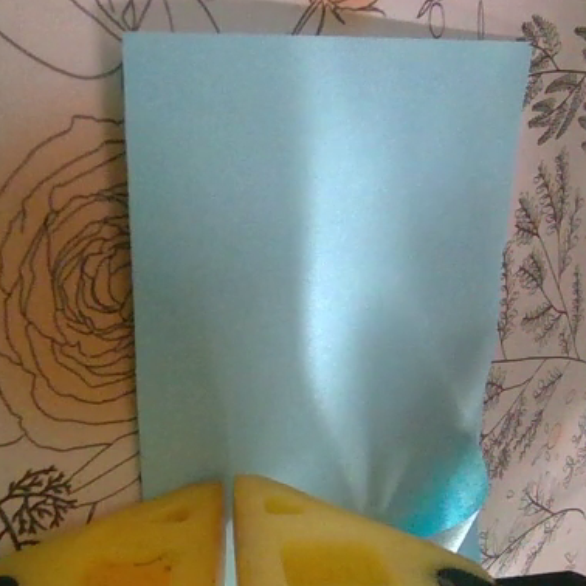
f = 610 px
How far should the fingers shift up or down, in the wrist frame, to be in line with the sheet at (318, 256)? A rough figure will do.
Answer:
up by 0.04 meters
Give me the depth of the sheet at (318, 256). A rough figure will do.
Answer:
roughly 0.09 meters
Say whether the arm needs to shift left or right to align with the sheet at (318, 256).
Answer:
right
